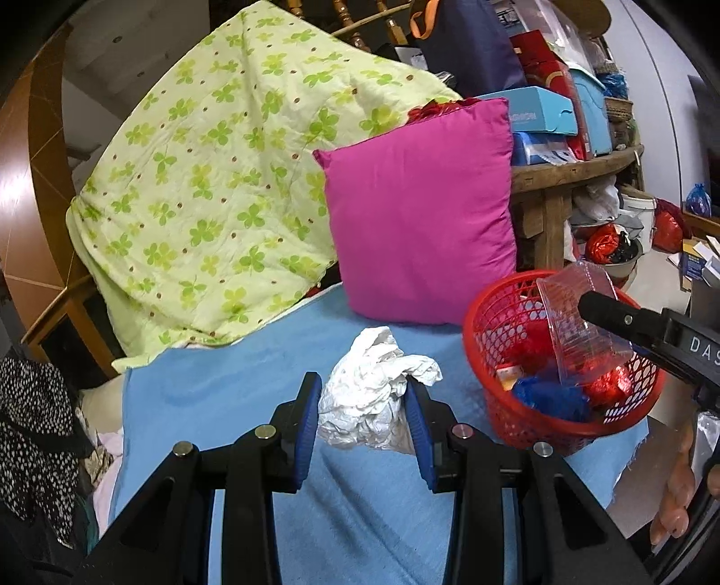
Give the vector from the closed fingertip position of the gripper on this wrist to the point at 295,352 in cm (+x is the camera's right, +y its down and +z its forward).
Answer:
(-13.6, 5.6, 45.1)

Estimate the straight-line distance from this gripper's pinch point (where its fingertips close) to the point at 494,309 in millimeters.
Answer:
249

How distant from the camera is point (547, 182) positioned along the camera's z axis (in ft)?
1.37

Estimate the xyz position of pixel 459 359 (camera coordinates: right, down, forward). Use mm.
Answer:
(160, 80, 417)

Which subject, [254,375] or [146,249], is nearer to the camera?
[254,375]

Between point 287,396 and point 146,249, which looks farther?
point 146,249

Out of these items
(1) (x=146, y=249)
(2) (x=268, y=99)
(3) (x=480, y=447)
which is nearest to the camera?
(3) (x=480, y=447)

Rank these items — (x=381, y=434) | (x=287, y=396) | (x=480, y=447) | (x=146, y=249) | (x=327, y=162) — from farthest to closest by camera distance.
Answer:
(x=146, y=249) > (x=327, y=162) > (x=287, y=396) > (x=381, y=434) > (x=480, y=447)

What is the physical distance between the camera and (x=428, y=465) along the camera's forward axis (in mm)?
68

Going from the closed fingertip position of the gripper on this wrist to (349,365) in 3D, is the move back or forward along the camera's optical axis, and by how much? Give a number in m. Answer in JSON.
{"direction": "back", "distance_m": 0.020}

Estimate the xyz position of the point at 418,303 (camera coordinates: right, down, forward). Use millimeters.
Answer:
(99, -11, 461)

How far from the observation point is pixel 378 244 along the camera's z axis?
458 millimetres

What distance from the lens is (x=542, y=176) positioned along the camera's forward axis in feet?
1.33

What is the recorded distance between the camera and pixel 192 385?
1.884ft

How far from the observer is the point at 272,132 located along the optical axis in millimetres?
697

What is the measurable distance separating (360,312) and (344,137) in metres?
0.45

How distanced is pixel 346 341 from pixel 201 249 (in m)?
0.70

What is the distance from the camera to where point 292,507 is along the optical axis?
277 mm

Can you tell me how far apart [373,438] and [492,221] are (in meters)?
0.35

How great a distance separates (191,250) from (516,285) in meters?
1.00

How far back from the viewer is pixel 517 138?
0.45 metres

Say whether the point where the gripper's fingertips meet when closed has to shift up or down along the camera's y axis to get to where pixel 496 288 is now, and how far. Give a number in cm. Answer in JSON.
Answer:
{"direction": "up", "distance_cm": 6.1}

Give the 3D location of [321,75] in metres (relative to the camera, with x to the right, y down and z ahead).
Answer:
(-0.106, -0.668, 0.575)

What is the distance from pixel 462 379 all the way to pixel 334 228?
14.26 inches

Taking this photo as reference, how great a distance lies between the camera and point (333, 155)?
490mm

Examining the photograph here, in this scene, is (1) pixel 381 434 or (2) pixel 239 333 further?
(2) pixel 239 333

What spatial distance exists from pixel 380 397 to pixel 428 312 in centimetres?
38.2
